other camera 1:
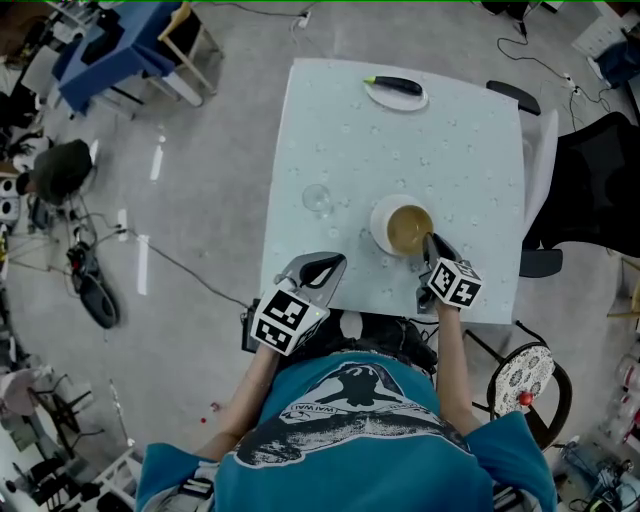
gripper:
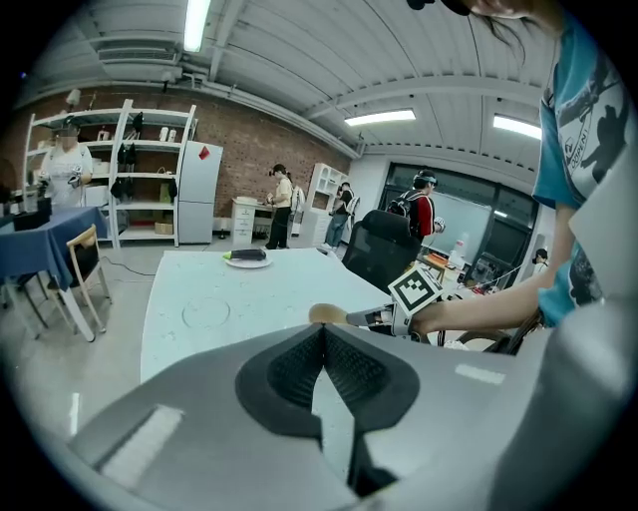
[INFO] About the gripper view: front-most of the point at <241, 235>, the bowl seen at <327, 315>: The bowl seen at <327, 315>
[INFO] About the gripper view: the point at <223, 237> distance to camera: 2.47 m
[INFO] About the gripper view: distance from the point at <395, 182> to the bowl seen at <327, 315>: 4.28 m
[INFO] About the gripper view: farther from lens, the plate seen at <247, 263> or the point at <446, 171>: The point at <446, 171>
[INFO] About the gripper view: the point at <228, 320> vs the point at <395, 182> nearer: The point at <228, 320>
